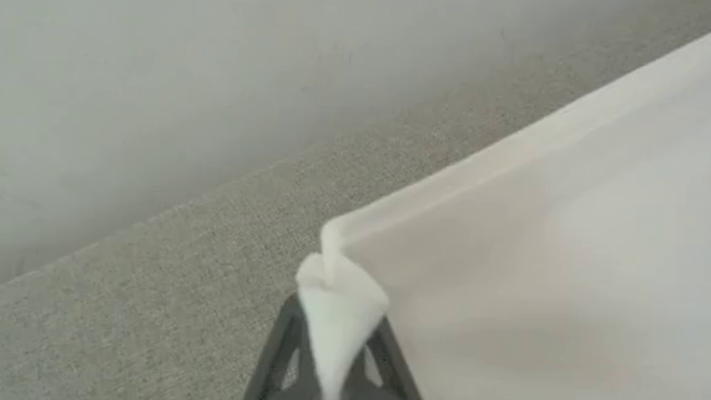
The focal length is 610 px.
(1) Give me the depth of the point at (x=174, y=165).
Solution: Approximately 16.7 inches
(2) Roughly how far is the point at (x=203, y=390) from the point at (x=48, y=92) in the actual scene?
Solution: Approximately 9.3 inches
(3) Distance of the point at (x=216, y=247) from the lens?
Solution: Approximately 9.2 inches
